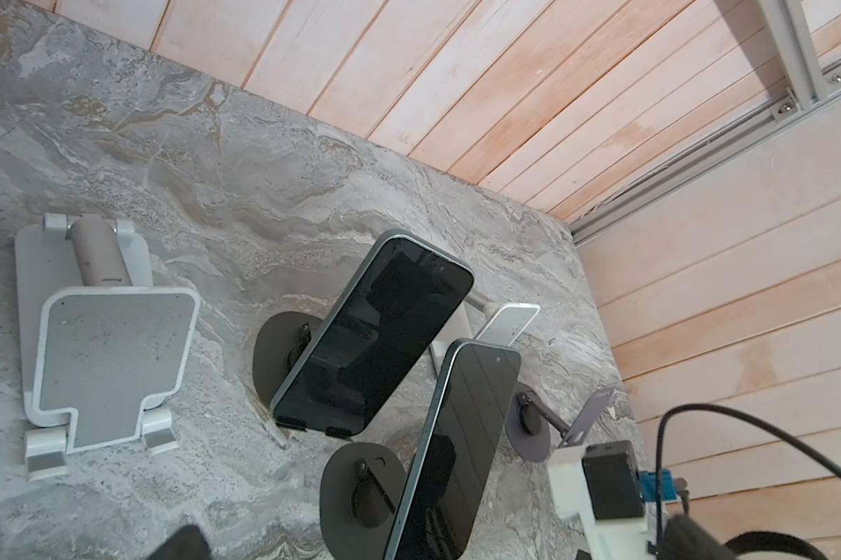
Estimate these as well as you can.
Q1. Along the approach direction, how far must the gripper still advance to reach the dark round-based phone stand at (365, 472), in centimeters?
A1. about 19.2 centimeters

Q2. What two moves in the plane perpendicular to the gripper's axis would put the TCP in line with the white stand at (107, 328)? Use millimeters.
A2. left 153 millimeters; down 32 millimeters

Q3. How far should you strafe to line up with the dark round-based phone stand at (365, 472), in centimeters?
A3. left 4.7 centimeters

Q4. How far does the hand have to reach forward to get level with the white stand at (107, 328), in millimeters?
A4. about 131 millimeters

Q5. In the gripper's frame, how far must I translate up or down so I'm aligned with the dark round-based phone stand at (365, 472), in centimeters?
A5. down 18.9 centimeters

